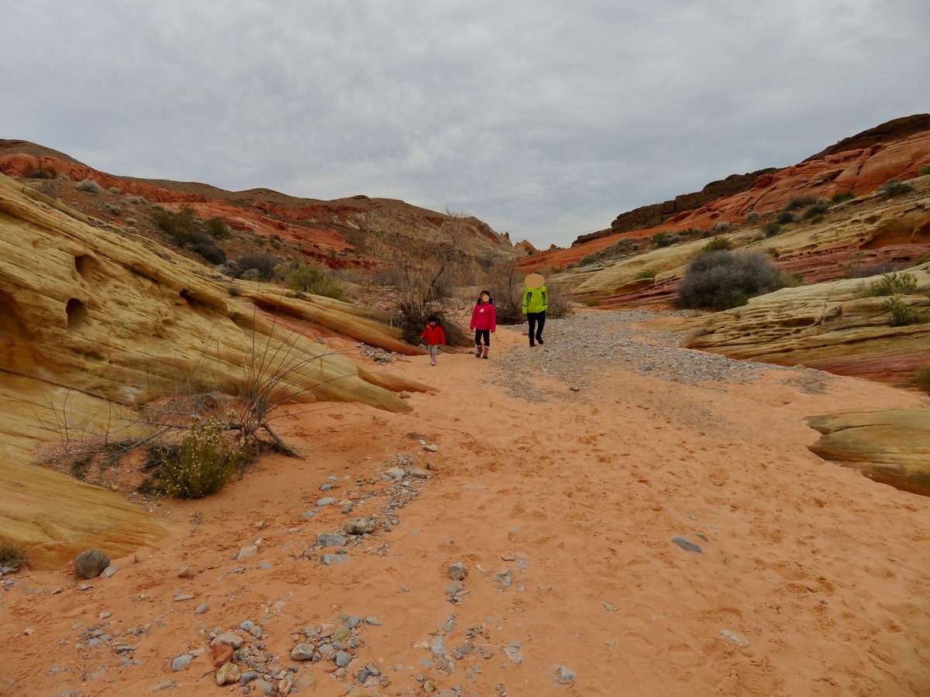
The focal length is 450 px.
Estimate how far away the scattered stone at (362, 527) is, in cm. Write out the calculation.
Opposite edges: (344, 526), (375, 526)
Real span ≈ 23.9 cm
Apparent span = 375 − 344 = 31 px
Depth = focal length × real span ÷ apparent span = 450 × 23.9 ÷ 31 = 346.9 cm
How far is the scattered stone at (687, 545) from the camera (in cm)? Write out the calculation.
Opposite edges: (673, 536), (702, 553)
Real span ≈ 27.6 cm
Apparent span = √((702 − 673)² + (553 − 536)²) = 34 px
Depth = focal length × real span ÷ apparent span = 450 × 27.6 ÷ 34 = 365.3 cm
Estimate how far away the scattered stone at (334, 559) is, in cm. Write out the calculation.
Opposite edges: (322, 560), (349, 556)
Real span ≈ 19.3 cm
Apparent span = √((349 − 322)² + (560 − 556)²) = 27 px
Depth = focal length × real span ÷ apparent span = 450 × 19.3 ÷ 27 = 321.7 cm
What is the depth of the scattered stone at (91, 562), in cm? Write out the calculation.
Opposite edges: (73, 563), (109, 563)
Real span ≈ 21.3 cm
Apparent span = 109 − 73 = 36 px
Depth = focal length × real span ÷ apparent span = 450 × 21.3 ÷ 36 = 266.2 cm
